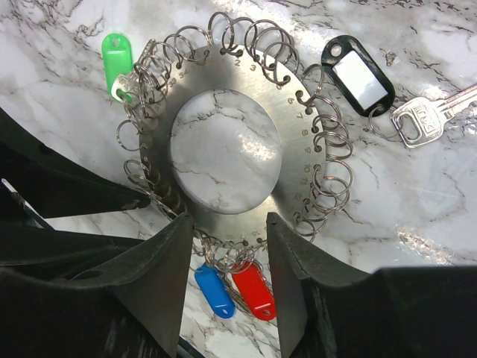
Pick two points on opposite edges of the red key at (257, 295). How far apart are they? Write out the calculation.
True size: about 4.3 cm
Endpoints: (244, 271), (270, 319)
Size in pixels = sqrt((270 - 244)^2 + (319 - 271)^2) = 55 px
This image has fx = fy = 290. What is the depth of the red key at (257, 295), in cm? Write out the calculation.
Distance = focal length * true size / size in pixels = 290 * 4.3 / 55 = 22.7 cm
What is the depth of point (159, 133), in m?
0.220
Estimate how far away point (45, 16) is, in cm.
23.8
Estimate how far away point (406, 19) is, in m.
0.144
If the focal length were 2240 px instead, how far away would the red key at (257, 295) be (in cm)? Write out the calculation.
Distance = focal length * true size / size in pixels = 2240 * 4.3 / 55 = 175.1 cm
